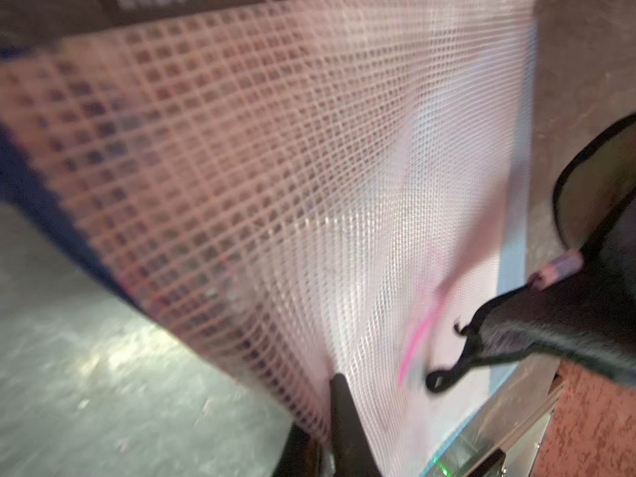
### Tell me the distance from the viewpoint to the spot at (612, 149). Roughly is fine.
approx. 154mm

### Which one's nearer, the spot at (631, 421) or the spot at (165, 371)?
the spot at (165, 371)

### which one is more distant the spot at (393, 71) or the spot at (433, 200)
the spot at (433, 200)

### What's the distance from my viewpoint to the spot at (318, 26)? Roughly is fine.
approx. 86mm

